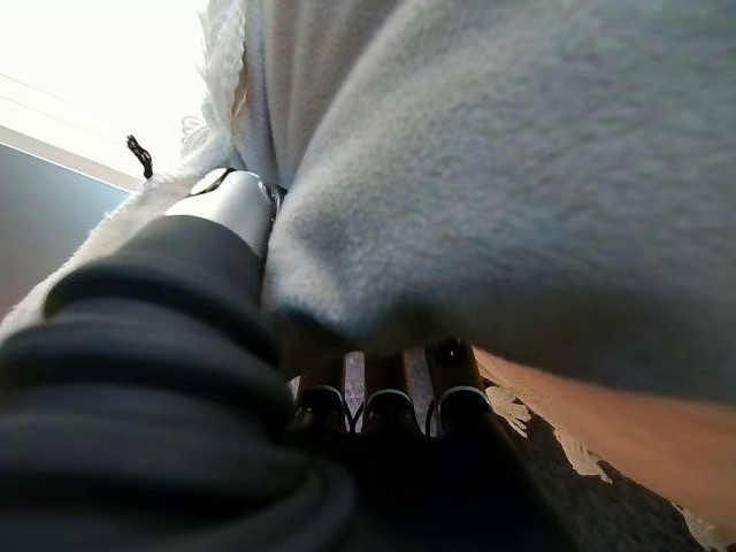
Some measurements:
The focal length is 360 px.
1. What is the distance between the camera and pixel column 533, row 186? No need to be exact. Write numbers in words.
forty-seven millimetres
